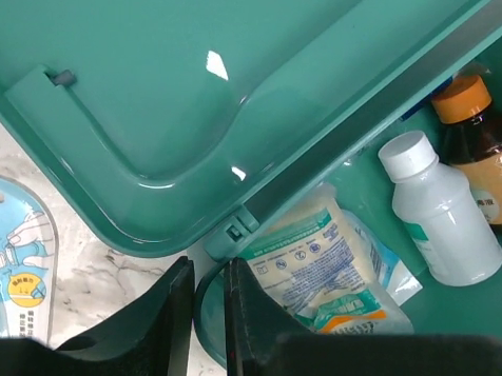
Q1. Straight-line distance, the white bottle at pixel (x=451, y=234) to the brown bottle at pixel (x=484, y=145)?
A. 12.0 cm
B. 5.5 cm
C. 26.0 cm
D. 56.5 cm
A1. B

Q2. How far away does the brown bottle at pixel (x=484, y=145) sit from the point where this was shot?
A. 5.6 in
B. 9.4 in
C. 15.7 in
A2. B

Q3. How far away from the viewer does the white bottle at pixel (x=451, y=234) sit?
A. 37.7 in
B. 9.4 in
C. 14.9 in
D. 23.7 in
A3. B

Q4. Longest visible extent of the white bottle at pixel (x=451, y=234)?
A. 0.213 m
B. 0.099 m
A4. B

